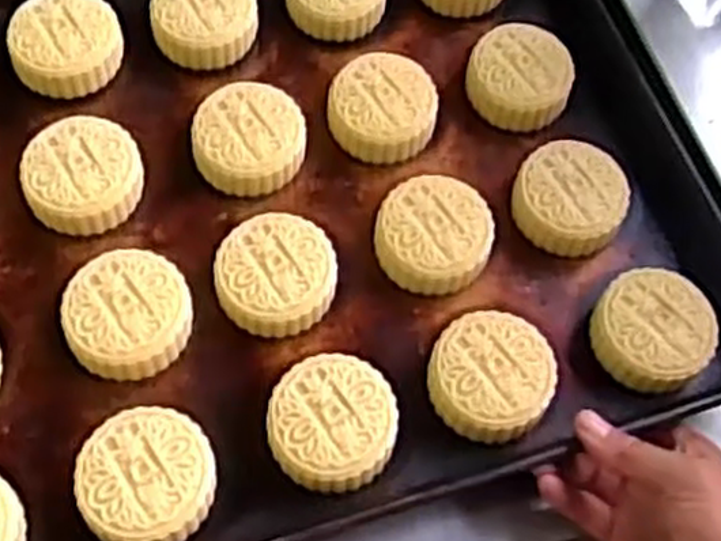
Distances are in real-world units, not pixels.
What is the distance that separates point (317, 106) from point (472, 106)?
0.330ft

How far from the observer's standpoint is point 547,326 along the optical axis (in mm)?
575

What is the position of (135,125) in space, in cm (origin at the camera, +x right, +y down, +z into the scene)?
(-13.9, -9.1, 63.1)

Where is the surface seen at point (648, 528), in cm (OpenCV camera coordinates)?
(14.6, 12.9, 51.8)

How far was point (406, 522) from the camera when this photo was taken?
0.555 metres

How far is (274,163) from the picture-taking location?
1.947ft

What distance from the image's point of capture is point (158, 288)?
549 mm

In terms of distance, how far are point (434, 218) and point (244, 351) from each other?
12.9 cm

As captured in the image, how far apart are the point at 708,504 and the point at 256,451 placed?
22.6 cm

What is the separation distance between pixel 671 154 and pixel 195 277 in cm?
29.6

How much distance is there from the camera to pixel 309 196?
0.615 m

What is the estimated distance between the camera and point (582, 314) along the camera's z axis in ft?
1.895

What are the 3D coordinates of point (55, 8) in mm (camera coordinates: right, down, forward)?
(-188, -162, 623)

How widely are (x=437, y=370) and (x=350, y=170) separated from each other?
5.81 inches

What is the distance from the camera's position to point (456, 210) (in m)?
0.576

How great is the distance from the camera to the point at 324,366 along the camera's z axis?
53.4cm

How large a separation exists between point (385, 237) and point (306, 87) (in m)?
0.129

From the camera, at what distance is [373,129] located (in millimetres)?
604
